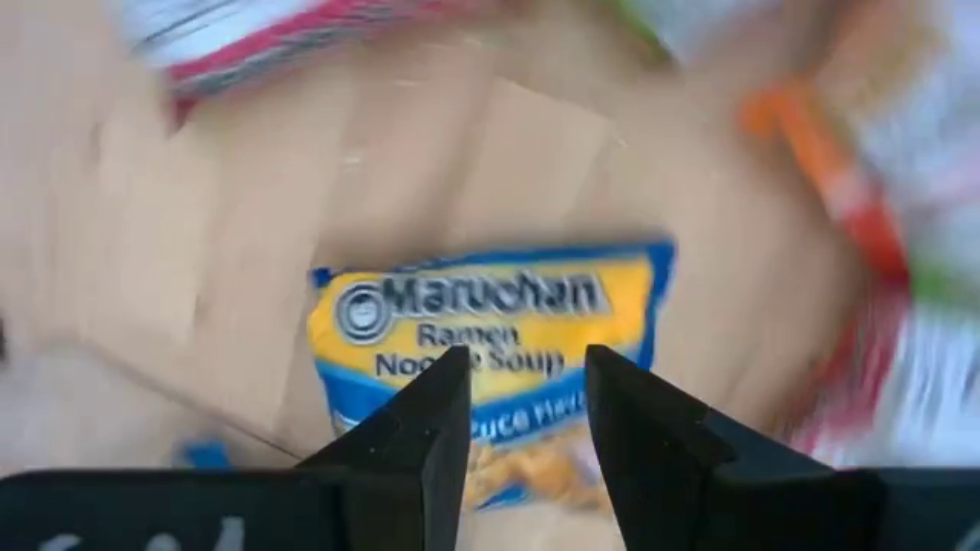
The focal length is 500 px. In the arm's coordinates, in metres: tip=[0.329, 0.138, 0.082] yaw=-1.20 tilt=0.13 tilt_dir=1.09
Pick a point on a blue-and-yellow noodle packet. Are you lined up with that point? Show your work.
Blue-and-yellow noodle packet: pixel (532, 303)
Going straight down, the gripper lands at: (534, 280)
Gap right in the picture ~ -0.001 m
Gap up in the picture ~ -0.007 m
Picture right, in the arm's axes = (cos(yaw), sin(yaw)) = (cos(-1.20), sin(-1.20)) = (0.362, -0.932)
Picture up, in the arm's axes = (-sin(yaw), cos(yaw)) = (0.932, 0.362)
Move = gap right * picture right + gap up * picture up = -0.001 * (0.362, -0.932) + (-0.007) * (0.932, 0.362) = (-0.007, -0.002) m
Target = tip + move = (0.329, 0.138) + (-0.007, -0.002) = (0.322, 0.136) m
Length of the move = sqrt((-0.007)**2 + (-0.002)**2) = 0.007 m
Lined up (within 0.02 m)? 0.007 < 0.02, so yes
